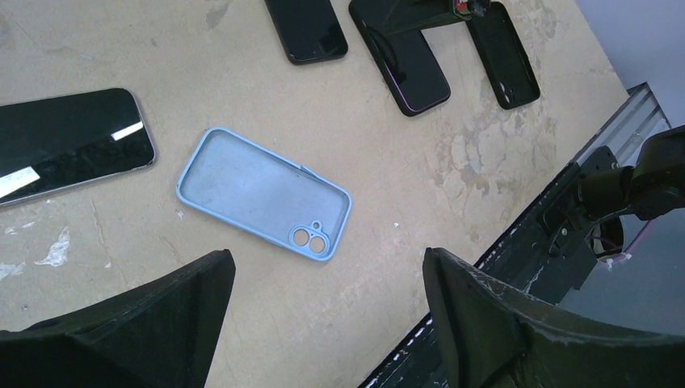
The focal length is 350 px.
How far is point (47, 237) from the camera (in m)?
0.255
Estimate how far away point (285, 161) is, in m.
0.326
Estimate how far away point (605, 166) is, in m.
0.516
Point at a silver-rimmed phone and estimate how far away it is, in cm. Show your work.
Position in the image: (69, 141)
Endpoints: (57, 97), (79, 184)
Size in pixels = sqrt((79 - 57)^2 + (184 - 97)^2) = 90 px
Actual size: about 7.0 cm
Depth = focal length * actual size / size in pixels = 350 * 7.0 / 90 = 27.2 cm
